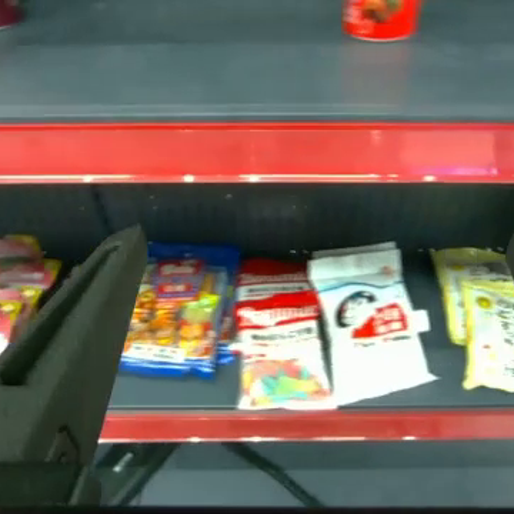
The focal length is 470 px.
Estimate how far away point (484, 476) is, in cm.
95.8
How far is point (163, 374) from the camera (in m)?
0.639
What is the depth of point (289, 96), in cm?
34.4
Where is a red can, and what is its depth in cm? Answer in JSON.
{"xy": [379, 20], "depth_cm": 42.1}
